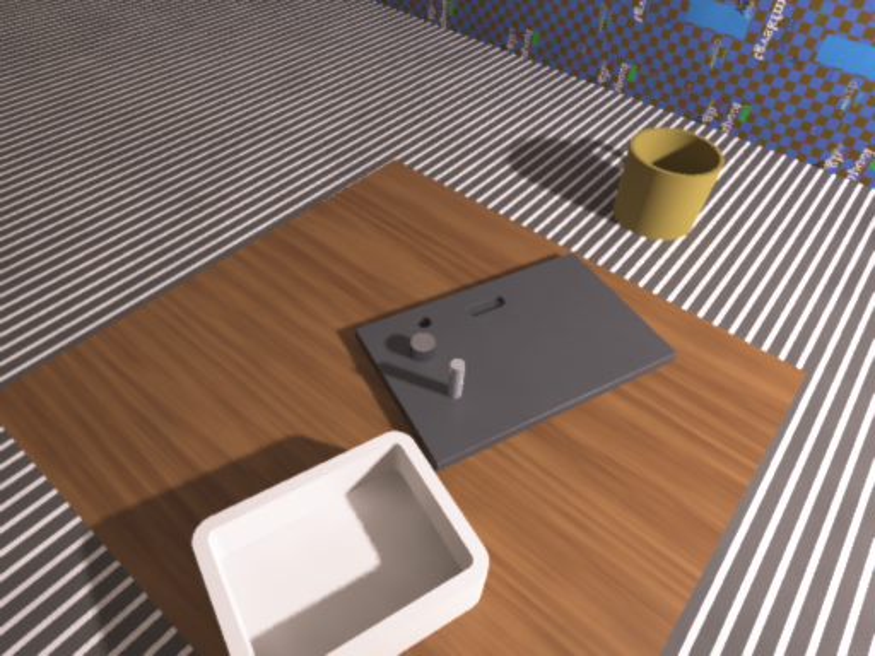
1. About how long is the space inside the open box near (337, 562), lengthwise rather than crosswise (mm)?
109 millimeters.
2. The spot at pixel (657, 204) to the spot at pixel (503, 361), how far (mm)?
209 millimeters.
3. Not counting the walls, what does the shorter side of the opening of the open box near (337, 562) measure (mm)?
80 millimeters.
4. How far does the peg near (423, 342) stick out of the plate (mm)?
11 millimeters.
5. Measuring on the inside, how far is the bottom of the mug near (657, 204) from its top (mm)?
59 millimeters.
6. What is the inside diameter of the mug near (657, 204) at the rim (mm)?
71 millimeters.
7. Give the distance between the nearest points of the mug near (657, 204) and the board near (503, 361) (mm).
73 millimeters.
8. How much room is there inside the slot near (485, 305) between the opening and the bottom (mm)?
4 millimeters.
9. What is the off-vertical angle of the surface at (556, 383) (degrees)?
90°.
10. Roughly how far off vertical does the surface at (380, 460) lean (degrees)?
0°.
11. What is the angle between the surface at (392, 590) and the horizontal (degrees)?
0°.
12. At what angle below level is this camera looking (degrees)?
47°.
